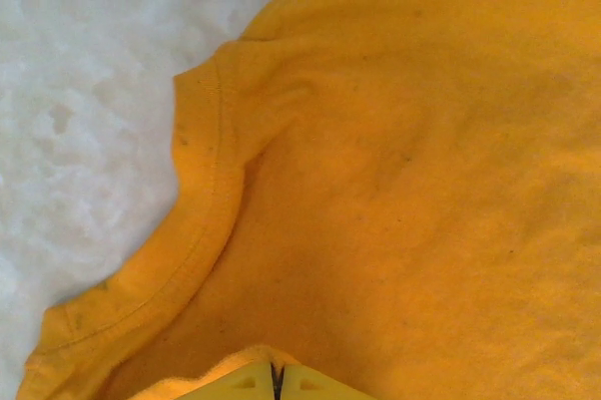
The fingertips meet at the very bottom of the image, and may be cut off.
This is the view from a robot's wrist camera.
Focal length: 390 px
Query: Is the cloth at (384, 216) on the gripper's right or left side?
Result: right
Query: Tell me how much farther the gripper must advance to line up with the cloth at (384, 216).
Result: 4.0 inches
